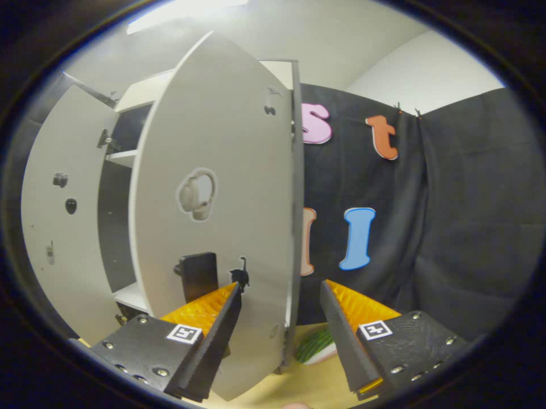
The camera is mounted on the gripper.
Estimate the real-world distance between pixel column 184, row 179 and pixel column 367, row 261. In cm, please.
82.9

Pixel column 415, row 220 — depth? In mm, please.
736

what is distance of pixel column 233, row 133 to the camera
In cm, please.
20.5

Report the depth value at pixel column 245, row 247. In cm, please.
22.1

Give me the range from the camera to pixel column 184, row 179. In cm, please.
14.9

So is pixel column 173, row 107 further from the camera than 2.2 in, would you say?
yes

